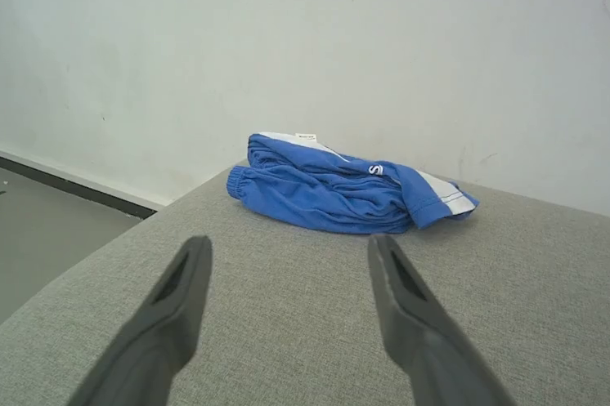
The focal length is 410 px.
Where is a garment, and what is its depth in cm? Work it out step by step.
Pixel: (323, 189)
Endpoints: (339, 232), (362, 160)
Span in pixels = sqrt((362 - 339)^2 + (232 - 160)^2) = 76 px
Actual span ≈ 7.2 cm
Distance from the camera = focal length * actual span / span in pixels = 410 * 7.2 / 76 = 38.8 cm
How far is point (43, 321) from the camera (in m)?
0.302
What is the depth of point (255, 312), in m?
0.293
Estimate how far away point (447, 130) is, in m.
0.662
